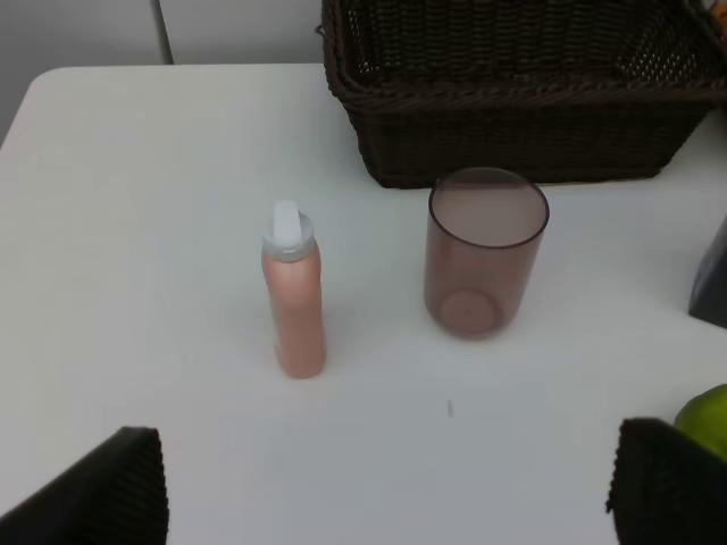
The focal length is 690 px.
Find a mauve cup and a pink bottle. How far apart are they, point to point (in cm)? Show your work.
Mauve cup: at (489, 215), depth ≈ 43.9 cm
Pink bottle: at (291, 256), depth ≈ 37.1 cm
Gap across the image ≈ 12.2 cm
Depth gap = 43.9 - 37.1 = 6.8 cm
Distance = √(gap across the image² + depth gap²) = √(12.2² + 6.8²) = 14.0 cm
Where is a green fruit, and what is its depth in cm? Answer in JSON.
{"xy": [702, 417], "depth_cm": 36.6}
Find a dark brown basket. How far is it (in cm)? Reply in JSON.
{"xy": [543, 90], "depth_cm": 46.7}
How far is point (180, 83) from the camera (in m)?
0.650
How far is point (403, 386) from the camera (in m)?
0.436
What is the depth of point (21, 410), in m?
0.426
